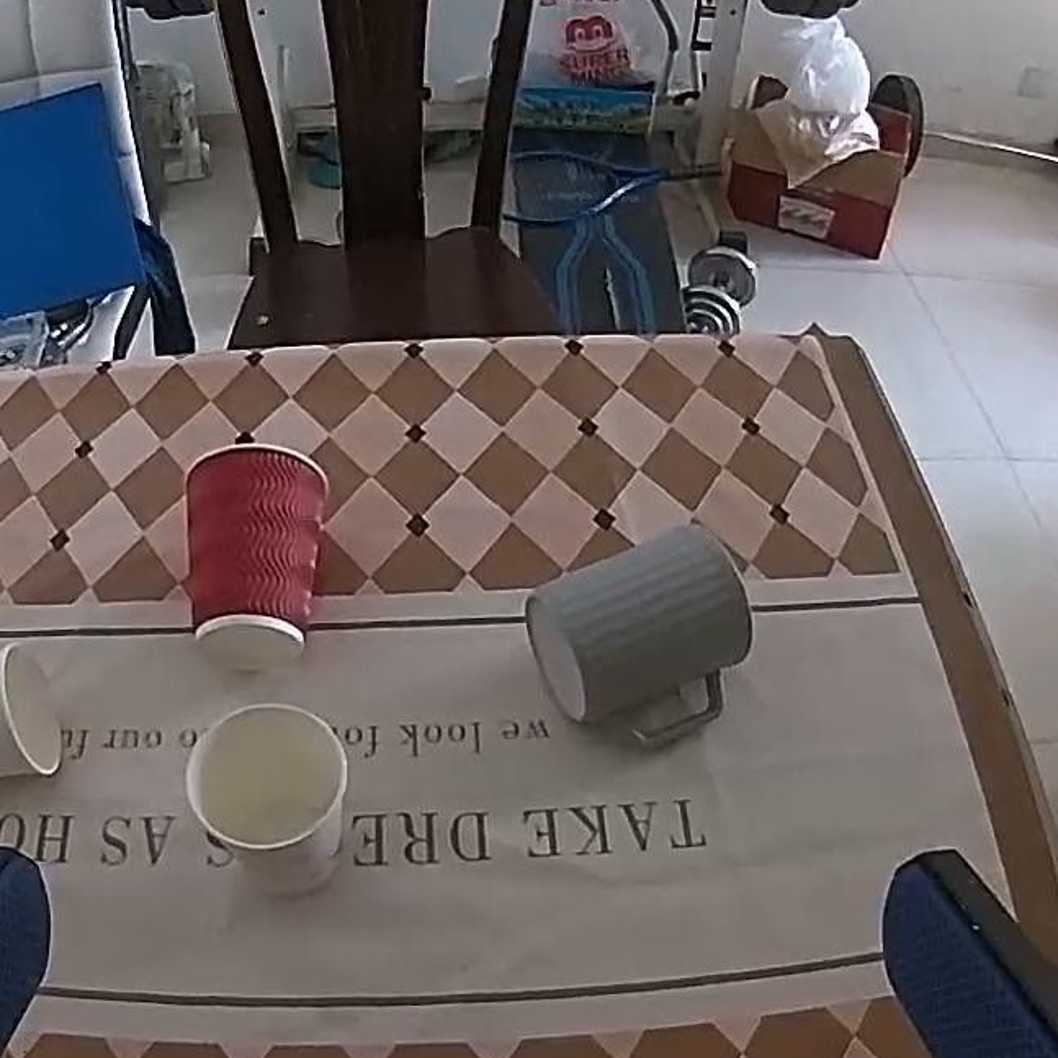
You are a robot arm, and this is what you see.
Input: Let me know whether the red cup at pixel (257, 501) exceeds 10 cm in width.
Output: no
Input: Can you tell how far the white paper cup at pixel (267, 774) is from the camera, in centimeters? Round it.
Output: Estimated at 49 cm.
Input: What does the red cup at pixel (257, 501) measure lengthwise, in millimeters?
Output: I'd say 131 mm.
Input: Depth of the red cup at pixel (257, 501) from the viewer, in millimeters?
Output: Roughly 575 mm.
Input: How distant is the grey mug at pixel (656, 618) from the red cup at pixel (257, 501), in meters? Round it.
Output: About 0.24 m, straight-line.
